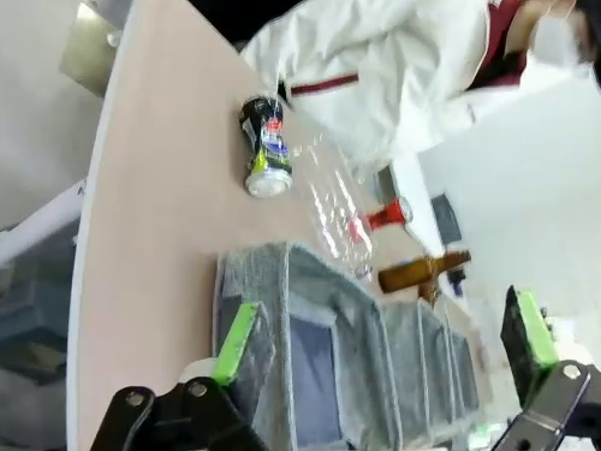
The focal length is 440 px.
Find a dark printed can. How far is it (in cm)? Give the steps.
Location: (261, 117)
Endpoints: (261, 97), (270, 196)
Apparent size = sqrt((270 - 261)**2 + (196 - 97)**2) = 99 px
True size ~ 12.9 cm
Distance = focal length * true size / apparent size = 440 * 12.9 / 99 = 57.3 cm
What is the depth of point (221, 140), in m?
0.513
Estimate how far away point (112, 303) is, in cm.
29.2
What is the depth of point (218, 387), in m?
0.097
